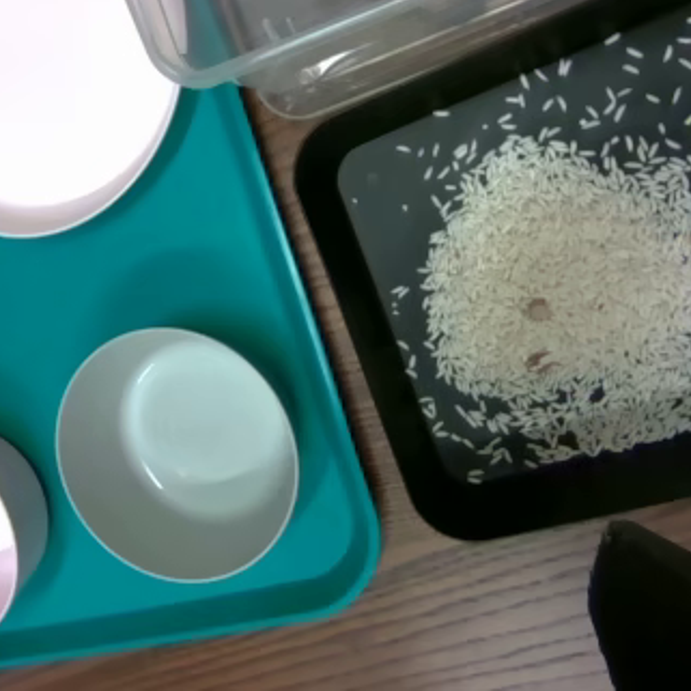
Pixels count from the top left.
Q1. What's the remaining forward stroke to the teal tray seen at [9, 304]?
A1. approximately 28.4 centimeters

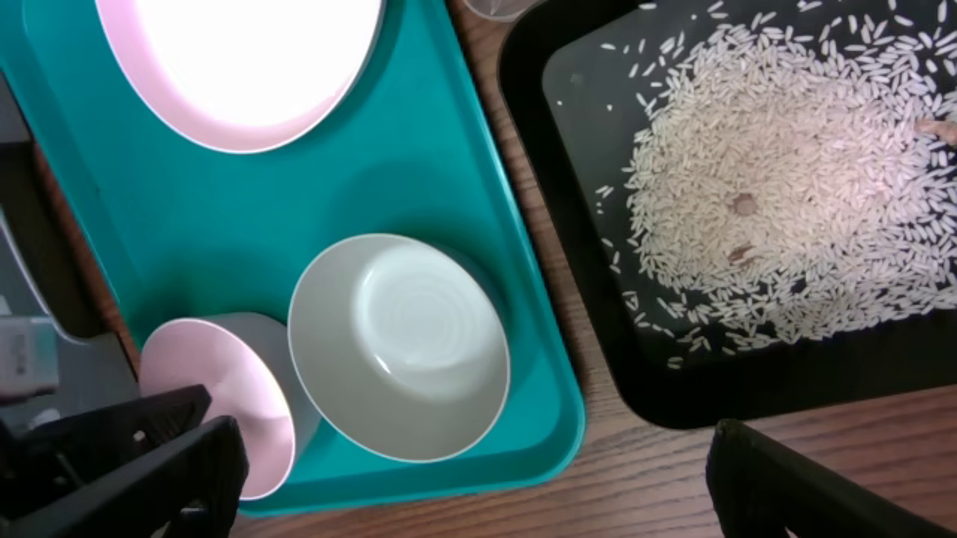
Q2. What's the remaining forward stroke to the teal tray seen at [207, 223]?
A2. approximately 22.8 centimeters

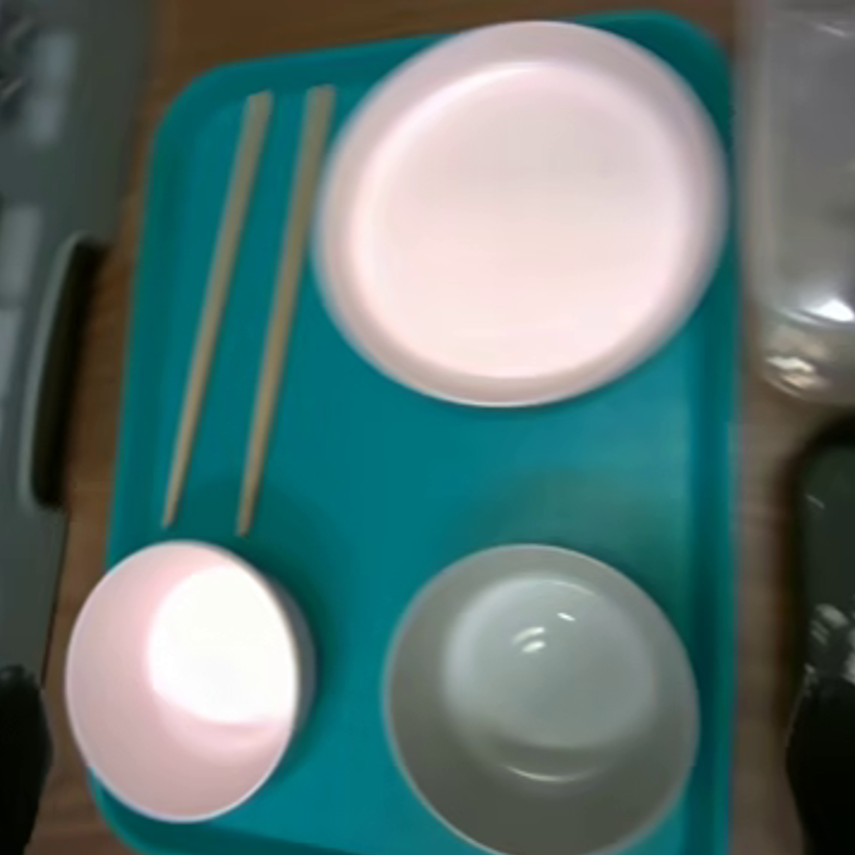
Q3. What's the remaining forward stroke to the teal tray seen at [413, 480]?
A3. approximately 25.7 centimeters

